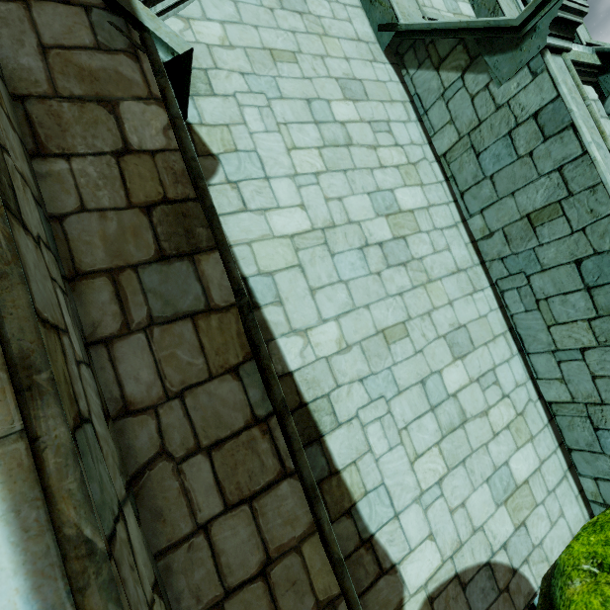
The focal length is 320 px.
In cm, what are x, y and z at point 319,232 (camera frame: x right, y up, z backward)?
(17, 80, -349)

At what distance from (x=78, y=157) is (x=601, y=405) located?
5553 millimetres

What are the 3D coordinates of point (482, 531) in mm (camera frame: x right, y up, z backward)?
(1936, -2461, -3412)

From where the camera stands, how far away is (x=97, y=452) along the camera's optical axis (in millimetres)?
1257

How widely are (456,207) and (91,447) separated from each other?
491cm

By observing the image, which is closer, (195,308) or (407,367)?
(195,308)

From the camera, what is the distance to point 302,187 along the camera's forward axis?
3.55 m

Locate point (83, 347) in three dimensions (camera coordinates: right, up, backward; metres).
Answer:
(-1.15, -0.22, -1.66)

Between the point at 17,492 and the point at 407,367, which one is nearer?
the point at 17,492

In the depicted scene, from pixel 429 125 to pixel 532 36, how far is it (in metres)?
1.40

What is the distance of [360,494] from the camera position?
9.70ft

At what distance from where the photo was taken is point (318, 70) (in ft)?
13.5

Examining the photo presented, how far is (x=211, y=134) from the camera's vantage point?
325 cm

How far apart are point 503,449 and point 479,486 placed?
0.60 m

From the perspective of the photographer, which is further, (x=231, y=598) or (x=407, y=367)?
(x=407, y=367)

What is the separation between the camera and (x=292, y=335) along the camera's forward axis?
307 centimetres

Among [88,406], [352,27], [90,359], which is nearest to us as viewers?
[88,406]

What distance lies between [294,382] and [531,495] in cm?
337

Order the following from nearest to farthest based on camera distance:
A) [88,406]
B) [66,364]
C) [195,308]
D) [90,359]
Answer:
[66,364], [88,406], [90,359], [195,308]

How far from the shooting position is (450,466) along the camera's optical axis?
344 cm

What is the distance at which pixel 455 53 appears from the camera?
3952 mm

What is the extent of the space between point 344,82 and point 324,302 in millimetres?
3129

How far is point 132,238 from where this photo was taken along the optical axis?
2.04 m
